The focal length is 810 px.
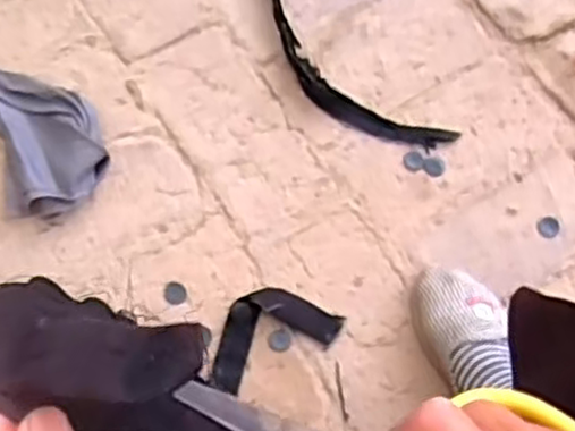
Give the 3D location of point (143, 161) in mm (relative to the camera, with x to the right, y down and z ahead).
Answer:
(-147, -51, 825)

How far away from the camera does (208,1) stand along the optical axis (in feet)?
2.946

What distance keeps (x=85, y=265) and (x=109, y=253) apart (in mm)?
26

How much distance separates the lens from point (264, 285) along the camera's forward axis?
0.782 m

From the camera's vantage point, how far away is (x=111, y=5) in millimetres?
892

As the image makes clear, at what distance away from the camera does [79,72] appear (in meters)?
0.858

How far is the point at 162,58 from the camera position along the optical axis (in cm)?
87.1

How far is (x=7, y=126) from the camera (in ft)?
2.674

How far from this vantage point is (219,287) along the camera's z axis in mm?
779

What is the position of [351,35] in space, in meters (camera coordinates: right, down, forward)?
(0.066, -0.187, 0.893)

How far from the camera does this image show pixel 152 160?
82.6 centimetres

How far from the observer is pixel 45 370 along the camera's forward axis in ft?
0.763

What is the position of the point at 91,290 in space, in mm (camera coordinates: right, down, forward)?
(-189, 74, 766)

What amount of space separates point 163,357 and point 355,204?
604 millimetres

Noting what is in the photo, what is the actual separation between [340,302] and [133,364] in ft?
1.856
